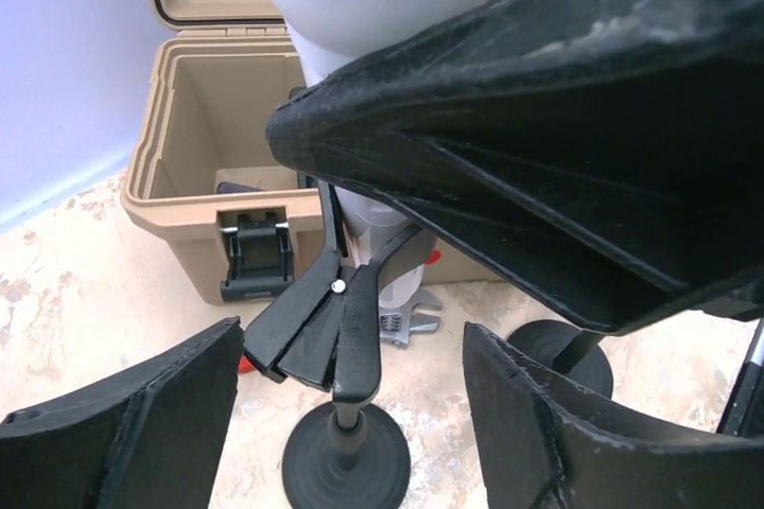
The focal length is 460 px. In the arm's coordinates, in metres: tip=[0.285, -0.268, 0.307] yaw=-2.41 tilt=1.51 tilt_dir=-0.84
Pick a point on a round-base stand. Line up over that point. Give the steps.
Round-base stand: at (334, 479)
Spot straight below the gripper: (352, 333)
Gap right in the picture ~ -0.018 m
Gap up in the picture ~ 0.016 m (measured in the arm's xy plane; from this camera angle, the point appears below the landing spot)
Picture right, in the arm's axes = (cos(yaw), sin(yaw)) = (cos(-2.41), sin(-2.41)) = (-0.744, -0.668)
Picture up, in the arm's axes = (-sin(yaw), cos(yaw)) = (0.668, -0.744)
Move = gap right * picture right + gap up * picture up = -0.018 * (-0.744, -0.668) + 0.016 * (0.668, -0.744) = (0.024, 0.000) m
Target = tip + move = (0.285, -0.268) + (0.024, 0.000) = (0.309, -0.268) m
Distance to move = sqrt(0.024**2 + 0.000**2) = 0.024 m
Lined up before the move (within 0.02 m)? 0.024 >= 0.02, so no
